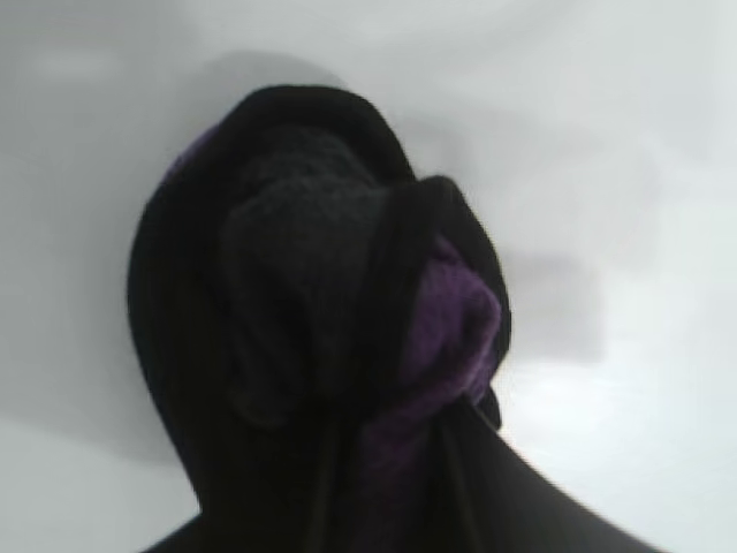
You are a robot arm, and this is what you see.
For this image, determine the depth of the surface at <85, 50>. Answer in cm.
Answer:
12.9
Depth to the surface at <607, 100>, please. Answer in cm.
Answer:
14.0
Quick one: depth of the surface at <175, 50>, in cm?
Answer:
13.0
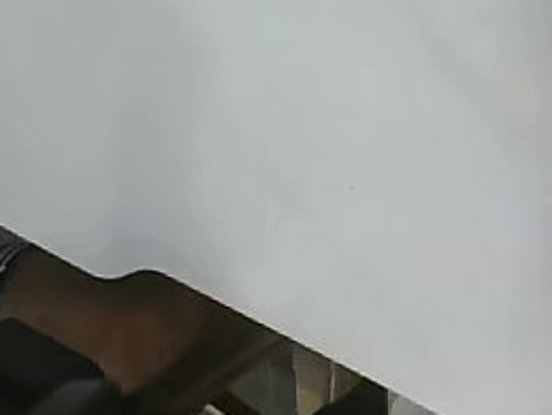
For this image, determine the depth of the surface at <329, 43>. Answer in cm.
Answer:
39.0
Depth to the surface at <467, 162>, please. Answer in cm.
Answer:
36.6
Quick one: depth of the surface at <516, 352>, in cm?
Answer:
37.8
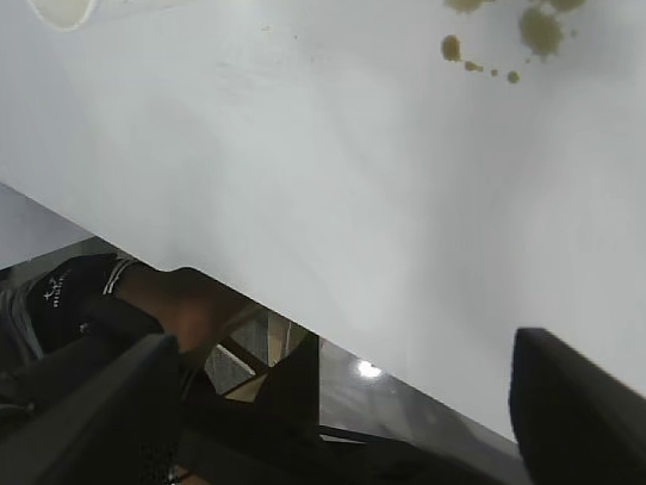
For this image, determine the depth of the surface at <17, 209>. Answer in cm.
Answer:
75.7
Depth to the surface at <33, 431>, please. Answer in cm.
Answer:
8.4
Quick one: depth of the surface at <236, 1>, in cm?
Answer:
38.1
